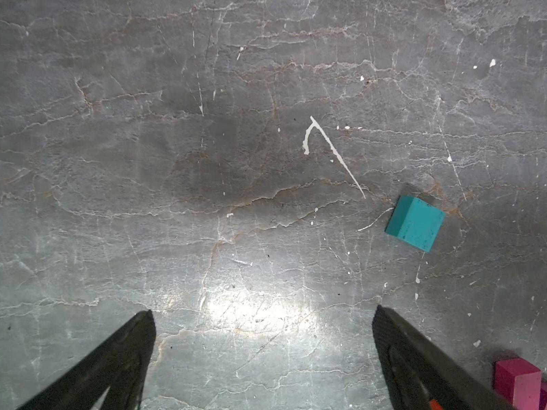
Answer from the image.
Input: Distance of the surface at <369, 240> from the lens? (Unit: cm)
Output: Around 18.2 cm.
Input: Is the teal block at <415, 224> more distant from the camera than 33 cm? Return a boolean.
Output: False
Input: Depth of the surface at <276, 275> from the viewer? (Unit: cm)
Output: Around 17.1 cm.
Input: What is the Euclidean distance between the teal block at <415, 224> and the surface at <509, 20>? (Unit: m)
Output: Around 0.171 m.
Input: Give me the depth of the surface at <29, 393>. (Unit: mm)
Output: Around 149 mm.
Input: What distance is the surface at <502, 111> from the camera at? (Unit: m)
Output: Around 0.191 m.
